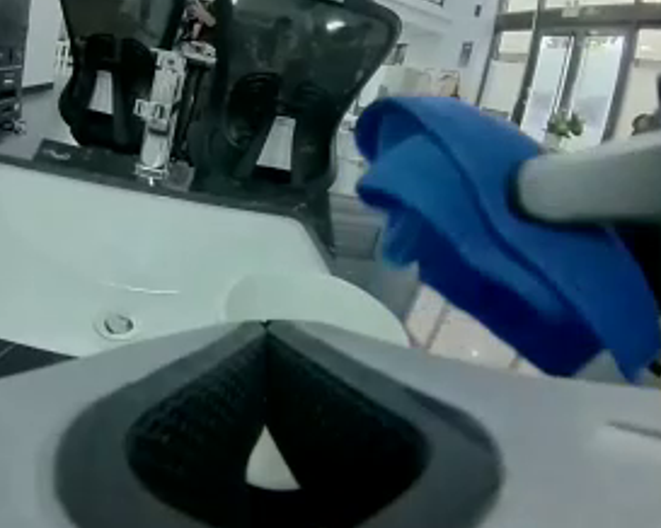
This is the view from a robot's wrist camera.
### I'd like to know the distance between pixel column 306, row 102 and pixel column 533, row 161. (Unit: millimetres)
948 mm.

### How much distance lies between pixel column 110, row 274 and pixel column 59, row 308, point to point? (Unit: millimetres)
79 mm.

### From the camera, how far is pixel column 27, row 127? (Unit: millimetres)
1710 mm.

